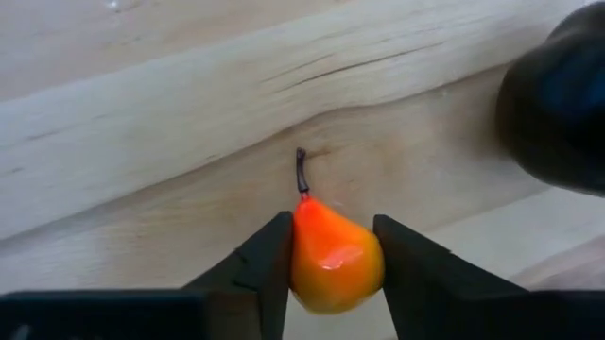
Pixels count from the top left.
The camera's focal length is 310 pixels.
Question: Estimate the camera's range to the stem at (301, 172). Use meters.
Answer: 0.111 m

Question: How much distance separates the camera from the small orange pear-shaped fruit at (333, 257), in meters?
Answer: 0.089 m

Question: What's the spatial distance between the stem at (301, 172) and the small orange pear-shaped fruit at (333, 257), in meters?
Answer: 0.035 m

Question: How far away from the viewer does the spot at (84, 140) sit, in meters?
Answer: 0.097 m

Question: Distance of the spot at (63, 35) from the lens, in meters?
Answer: 0.089 m

